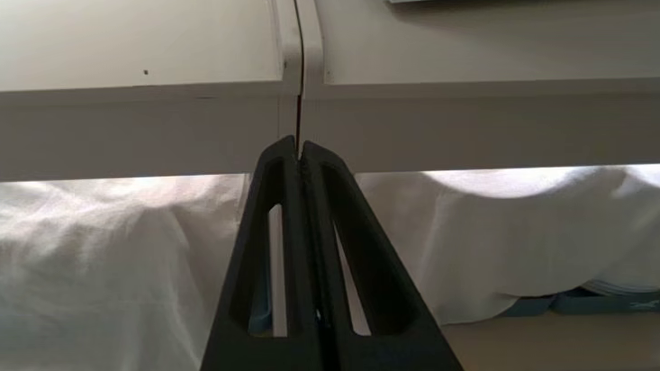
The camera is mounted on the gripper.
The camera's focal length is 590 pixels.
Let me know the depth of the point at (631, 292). Approximately 917 millimetres.
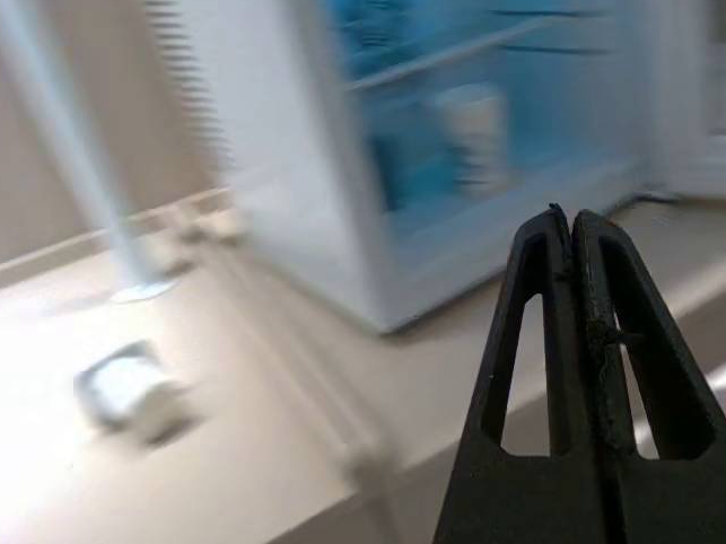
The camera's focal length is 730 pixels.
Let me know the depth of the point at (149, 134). Approximately 1081 millimetres.
